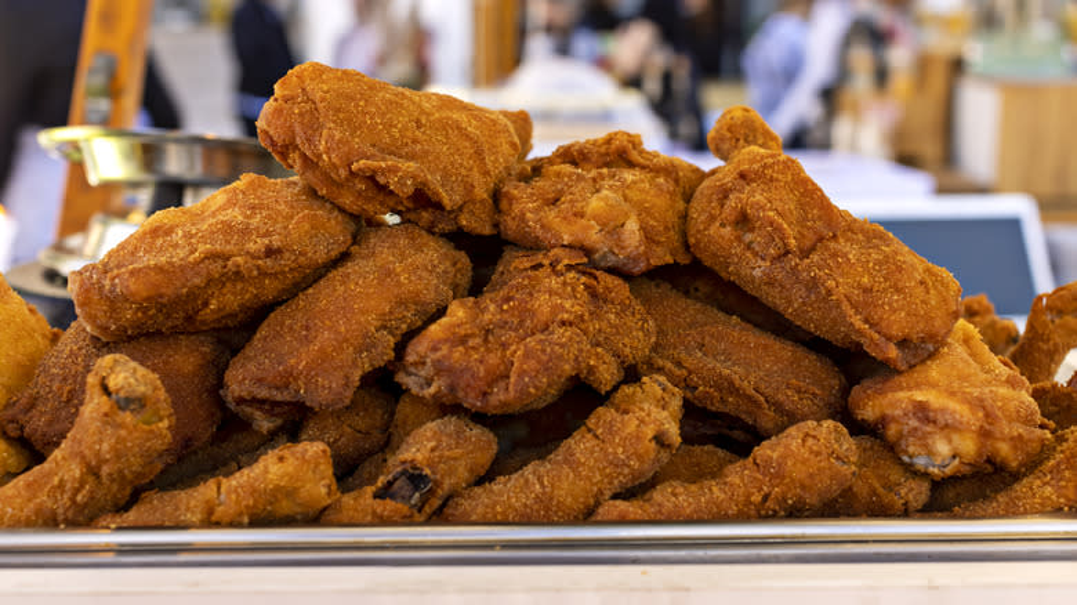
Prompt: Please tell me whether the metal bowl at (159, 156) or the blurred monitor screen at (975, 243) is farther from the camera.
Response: Between the blurred monitor screen at (975, 243) and the metal bowl at (159, 156), the one that lies farther from the camera is the blurred monitor screen.

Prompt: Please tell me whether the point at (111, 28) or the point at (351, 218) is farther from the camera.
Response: Between the point at (351, 218) and the point at (111, 28), the one that lies farther from the camera is the point at (111, 28).

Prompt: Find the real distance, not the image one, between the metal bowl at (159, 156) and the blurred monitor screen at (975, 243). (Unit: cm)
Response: Measured in 3D, the distance from the metal bowl at (159, 156) to the blurred monitor screen at (975, 243) is 70.0 cm.

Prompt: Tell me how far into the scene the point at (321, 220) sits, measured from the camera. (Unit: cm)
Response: The point at (321, 220) has a depth from the camera of 80.8 cm.

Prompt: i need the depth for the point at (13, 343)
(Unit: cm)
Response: From the lens, the point at (13, 343) is about 81.6 cm away.

